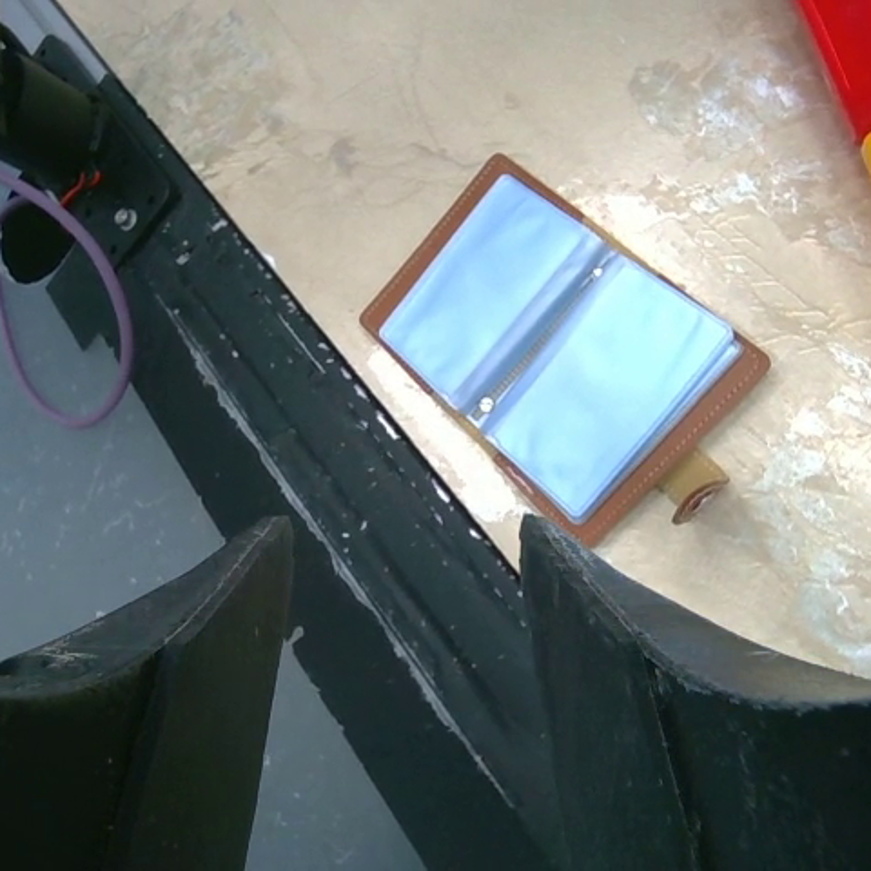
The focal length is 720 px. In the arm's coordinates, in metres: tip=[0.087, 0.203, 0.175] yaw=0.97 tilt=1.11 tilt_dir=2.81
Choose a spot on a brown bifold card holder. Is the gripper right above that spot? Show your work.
Brown bifold card holder: at (670, 463)
Spot straight below the gripper: (595, 549)
Gap right in the picture ≈ 0.032 m
Gap up in the picture ≈ 0.033 m
Picture right, in the arm's axes = (cos(yaw), sin(yaw)) = (cos(0.97), sin(0.97)) = (0.565, 0.825)
Picture up, in the arm's axes = (-sin(yaw), cos(yaw)) = (-0.825, 0.565)
Move = gap right · picture right + gap up · picture up = 0.032 · (0.565, 0.825) + 0.033 · (-0.825, 0.565) = (-0.009, 0.045) m
Goal = tip + move = (0.087, 0.203) + (-0.009, 0.045) = (0.078, 0.248) m
Distance to move = √((-0.009)² + 0.045²) = 0.046 m
Lined up (within 0.02 m)? 0.046 ≥ 0.02, so no
